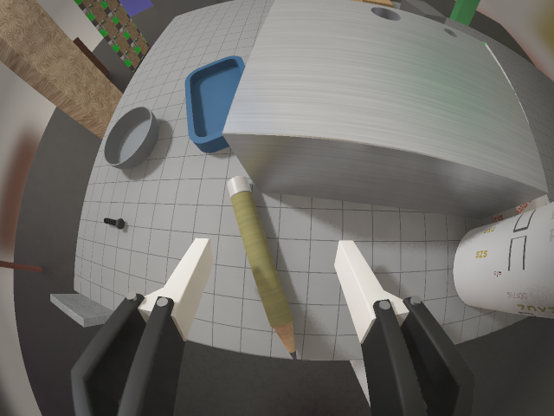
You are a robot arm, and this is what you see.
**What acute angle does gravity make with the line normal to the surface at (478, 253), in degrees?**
90

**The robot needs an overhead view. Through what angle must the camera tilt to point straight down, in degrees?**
16

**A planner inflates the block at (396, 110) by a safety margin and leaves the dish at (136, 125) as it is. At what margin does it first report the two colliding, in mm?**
114

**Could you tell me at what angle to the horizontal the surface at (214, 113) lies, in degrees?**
0

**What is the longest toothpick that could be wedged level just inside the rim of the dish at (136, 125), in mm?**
69

